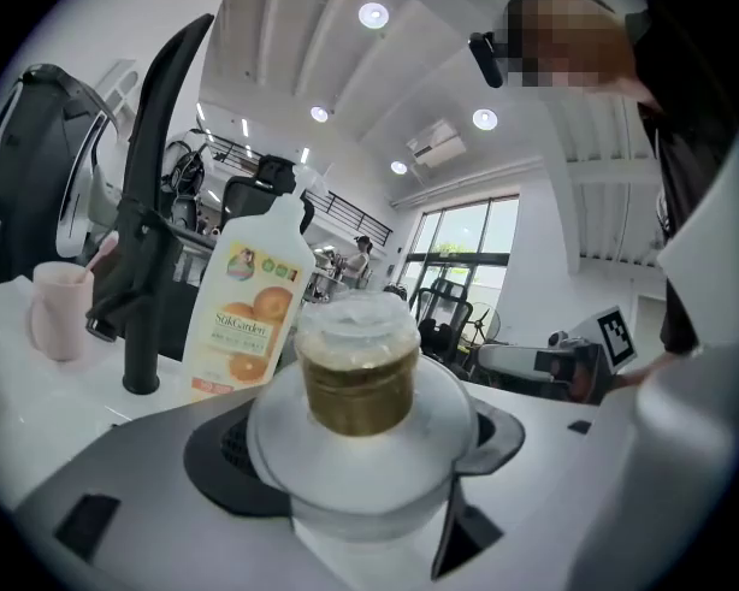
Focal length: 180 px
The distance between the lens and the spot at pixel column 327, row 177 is 5.49 m.
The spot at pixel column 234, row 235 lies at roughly 0.13 m from the camera.
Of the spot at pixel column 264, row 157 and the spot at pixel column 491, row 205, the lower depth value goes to the spot at pixel column 264, row 157.
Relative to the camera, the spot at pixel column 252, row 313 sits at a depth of 0.14 m.
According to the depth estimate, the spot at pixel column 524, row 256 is 2.82 m from the camera.
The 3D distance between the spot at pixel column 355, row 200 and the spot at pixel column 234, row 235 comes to 6.82 m.
